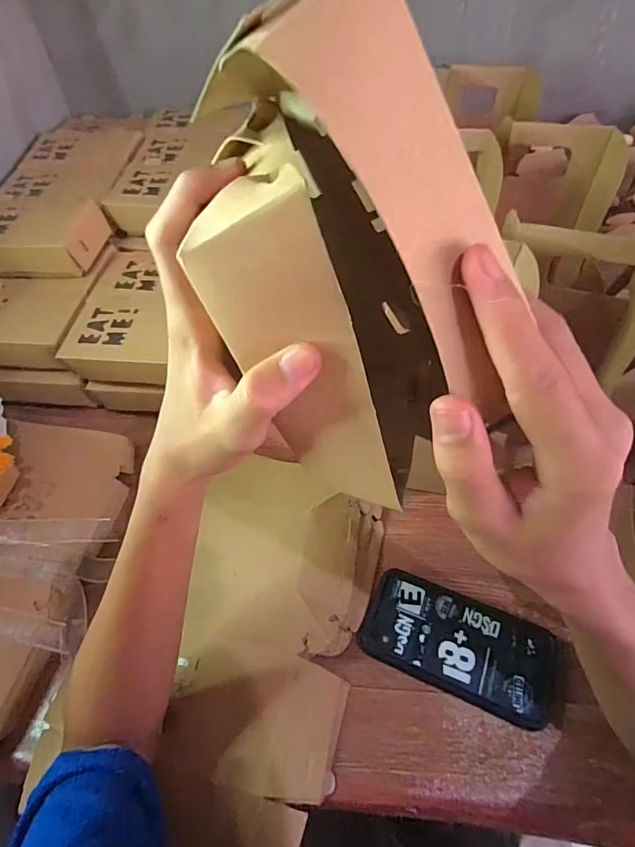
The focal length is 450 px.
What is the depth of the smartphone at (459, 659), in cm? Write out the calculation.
Opposite edges: (369, 602), (562, 693)
Actual size parallel to the image plane ≈ 17.3 cm
Size in the image = √((562 - 369)² + (693 - 602)²) = 213 px
Distance from the camera = focal length × actual size / size in the image = 450 × 17.3 / 213 = 36.5 cm
